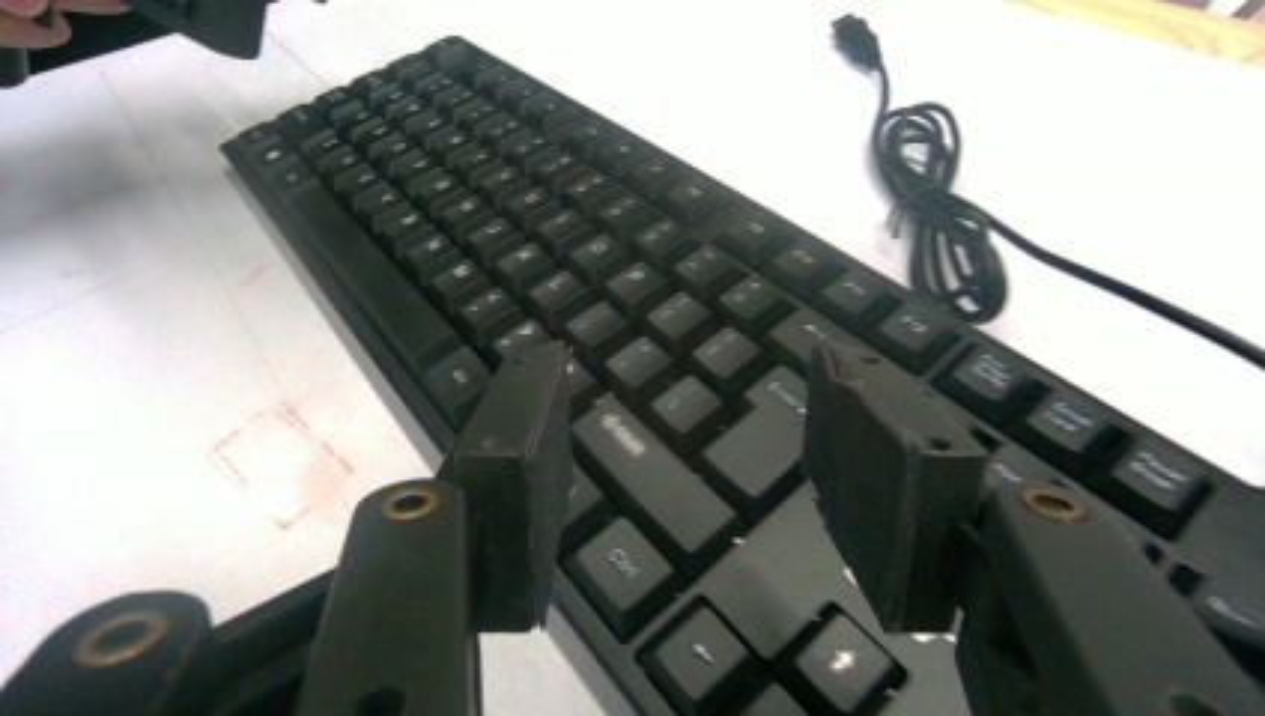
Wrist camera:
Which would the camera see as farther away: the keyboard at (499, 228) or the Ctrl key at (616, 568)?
The keyboard lies farther out.
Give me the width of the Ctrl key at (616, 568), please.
I'd say 2.0 cm.
